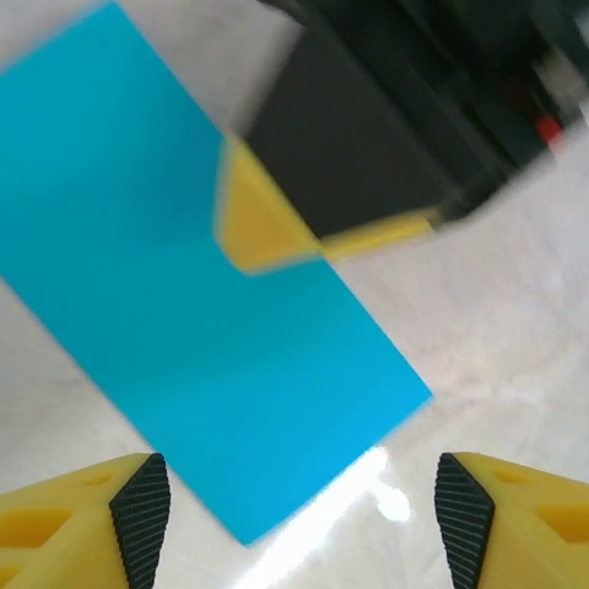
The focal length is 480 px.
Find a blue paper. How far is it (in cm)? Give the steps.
Position in the image: (74, 168)
Edges: (2, 74), (331, 478)
Size in the image = sqrt((331 - 2)**2 + (478 - 74)**2) = 521 px
Actual size ~ 20.3 cm
Distance from the camera = focal length * actual size / size in the image = 480 * 20.3 / 521 = 18.7 cm
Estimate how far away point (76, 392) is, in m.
0.175
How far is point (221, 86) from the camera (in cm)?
23.0
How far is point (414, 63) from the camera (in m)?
0.113
